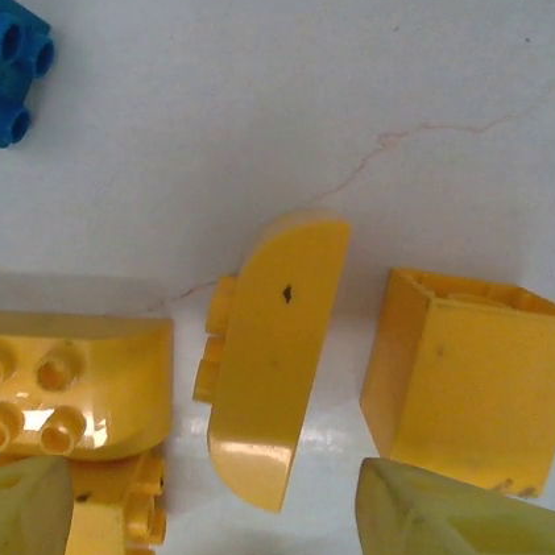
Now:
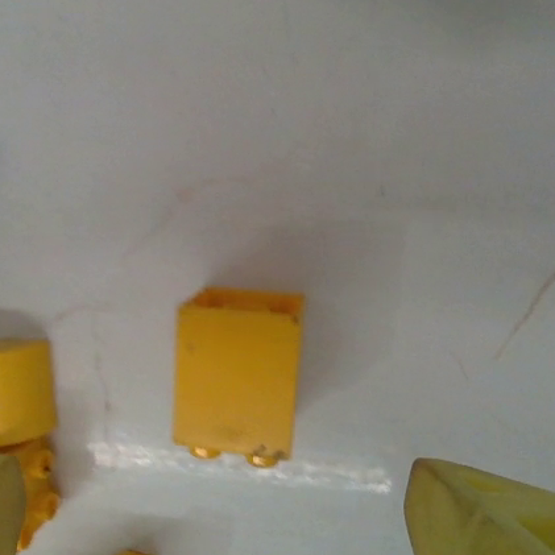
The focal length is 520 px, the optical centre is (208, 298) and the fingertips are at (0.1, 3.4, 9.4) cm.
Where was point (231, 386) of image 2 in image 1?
[485, 404]
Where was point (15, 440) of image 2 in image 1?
[135, 451]
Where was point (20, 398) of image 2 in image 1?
[145, 398]
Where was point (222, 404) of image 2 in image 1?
[468, 425]
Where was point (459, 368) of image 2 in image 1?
out of view
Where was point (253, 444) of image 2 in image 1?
[498, 478]
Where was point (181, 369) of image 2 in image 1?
[420, 378]
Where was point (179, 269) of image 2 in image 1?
[365, 240]
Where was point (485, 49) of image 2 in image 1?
out of view
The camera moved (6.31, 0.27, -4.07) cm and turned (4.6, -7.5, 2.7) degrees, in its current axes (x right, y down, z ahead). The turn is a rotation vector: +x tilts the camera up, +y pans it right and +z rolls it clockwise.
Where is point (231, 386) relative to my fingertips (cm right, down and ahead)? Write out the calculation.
Match in image 1: (485, 404)
Lens distortion: small
Without the rotation = (485, 404) rotated by (-4.6, 7.5, -2.7) degrees = (593, 443)
Disparity in x = 593 − 231 = 362 px
Pixels from centre = 593 − 208 = 385 px
Depth = (focal length × move right − pixels from centre × move ahead) / disparity = (520 × 6.31 − 385 × (-4.07)) / 362 = (3281.2 − (-1566.95)) / 362 = 4848.15 / 362 = 13.4 cm
Right of the camera = (x − centre x) × depth / focal length = (231 − 208) × 13.4 / 520 = 0.6 cm
Down from the camera = (y − centre y) × depth / focal length = (386 − 298) × 13.4 / 520 = 2.3 cm
From the fingertips = (right, down, depth) − fingertips = (0.6, 2.3, 13.4) − (0.1, 3.4, 9.4) = (0.5, -1.1, 4.0) cm
Between the fingers? no
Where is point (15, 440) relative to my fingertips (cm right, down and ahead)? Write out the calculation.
Match in image 1: (135, 451)
Lens distortion: small
Without the rotation = (135, 451) rotated by (-4.6, 7.5, -2.7) degrees = (211, 498)
Disparity in x = 211 − 15 = 196 px
Pixels from centre = 211 − 208 = 3 px
Depth = (focal length × move right − pixels from centre × move ahead) / disparity = (520 × 6.31 − 3 × (-4.07)) / 196 = (3281.2 − (-12.21)) / 196 = 3293.41 / 196 = 16.8 cm
Right of the camera = (x − centre x) × depth / focal length = (15 − 208) × 16.8 / 520 = -6.2 cm
Down from the camera = (y − centre y) × depth / focal length = (440 − 298) × 16.8 / 520 = 4.6 cm
From the fingertips = (right, down, depth) − fingertips = (-6.2, 4.6, 16.8) − (0.1, 3.4, 9.4) = (-6.3, 1.2, 7.4) cm
Between the fingers? no
